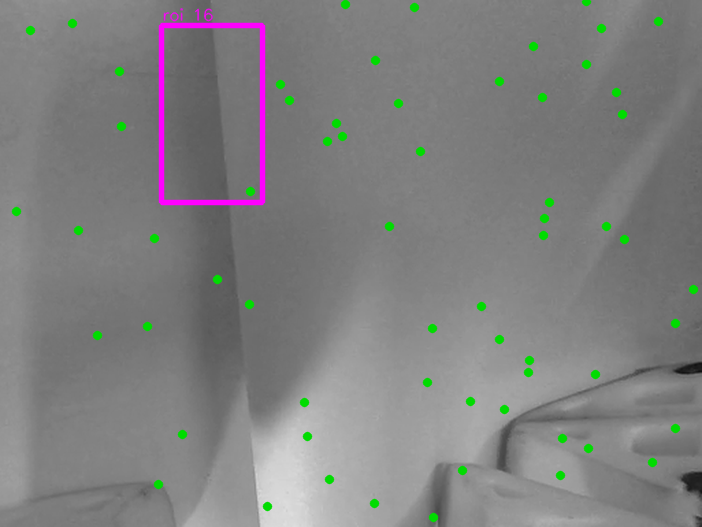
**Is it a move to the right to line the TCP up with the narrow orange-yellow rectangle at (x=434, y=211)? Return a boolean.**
true

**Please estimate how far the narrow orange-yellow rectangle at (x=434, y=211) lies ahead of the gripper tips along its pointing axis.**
0.6in

